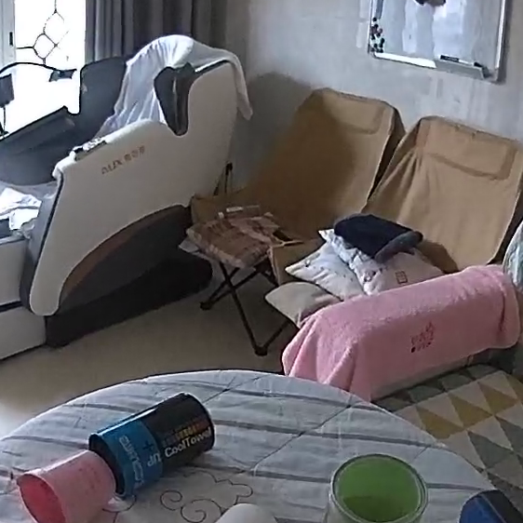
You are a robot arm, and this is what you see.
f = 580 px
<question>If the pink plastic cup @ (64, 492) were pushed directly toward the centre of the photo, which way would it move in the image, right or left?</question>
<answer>Right.</answer>
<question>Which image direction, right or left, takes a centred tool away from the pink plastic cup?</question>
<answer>Right.</answer>
